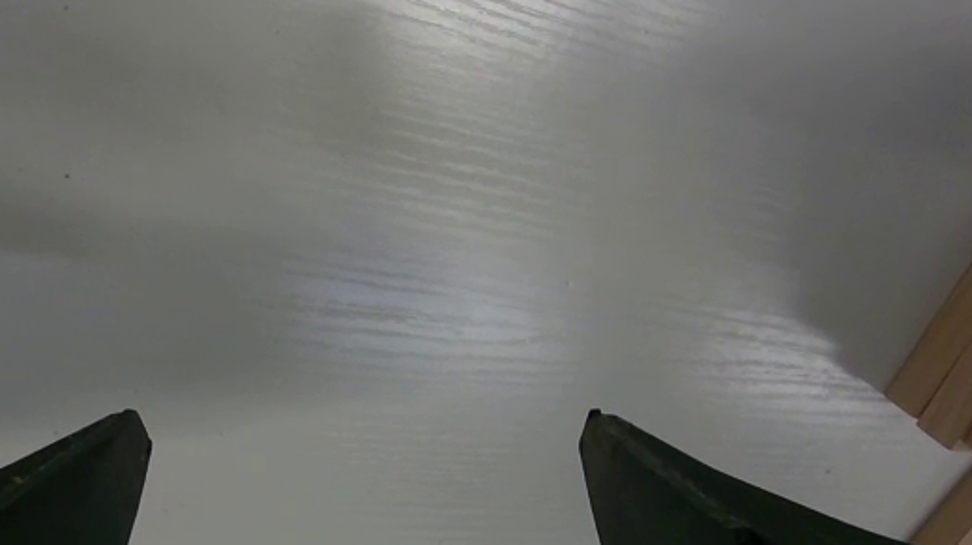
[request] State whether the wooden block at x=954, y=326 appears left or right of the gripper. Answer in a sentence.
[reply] Relative to the end effector, the wooden block at x=954, y=326 falls on the right.
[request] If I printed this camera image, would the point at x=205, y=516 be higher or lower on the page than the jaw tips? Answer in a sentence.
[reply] In the camera image, the point at x=205, y=516 appears lower than the jaw tips.
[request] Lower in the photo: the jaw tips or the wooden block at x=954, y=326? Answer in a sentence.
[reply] The jaw tips are lower in the photo.
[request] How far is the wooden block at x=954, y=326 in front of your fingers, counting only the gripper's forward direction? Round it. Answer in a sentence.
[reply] Ignoring sideways offset, the wooden block at x=954, y=326 is ahead of the fingertips along the gripper's axis by 7 centimetres.
